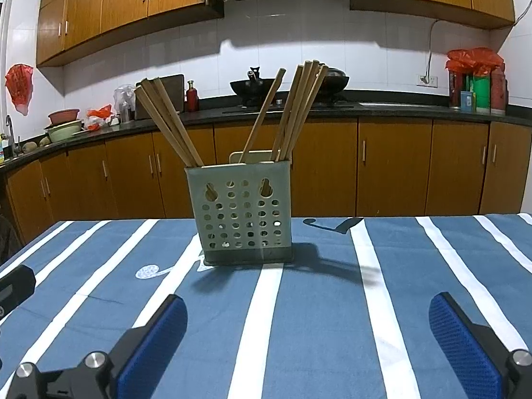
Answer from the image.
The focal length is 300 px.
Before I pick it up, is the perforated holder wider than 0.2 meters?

Nope

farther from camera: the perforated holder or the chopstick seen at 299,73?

The perforated holder

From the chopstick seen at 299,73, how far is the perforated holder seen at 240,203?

0.176 meters

